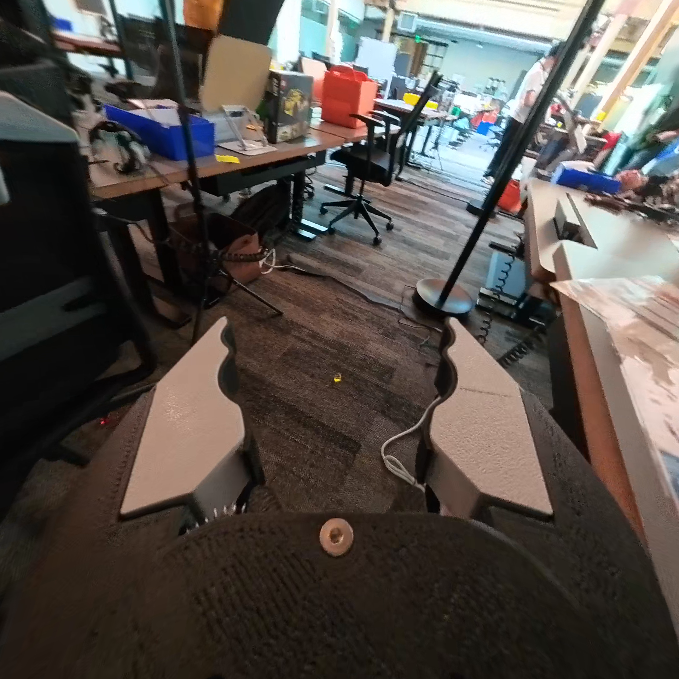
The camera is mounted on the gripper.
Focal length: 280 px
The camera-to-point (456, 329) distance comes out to 11.6 cm.
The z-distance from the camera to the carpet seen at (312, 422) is 111.9 cm.
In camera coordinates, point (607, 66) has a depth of 405.7 cm.
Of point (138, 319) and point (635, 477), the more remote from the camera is point (138, 319).
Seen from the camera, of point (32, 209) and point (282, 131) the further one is point (282, 131).
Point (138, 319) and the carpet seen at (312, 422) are 69.8 cm apart.
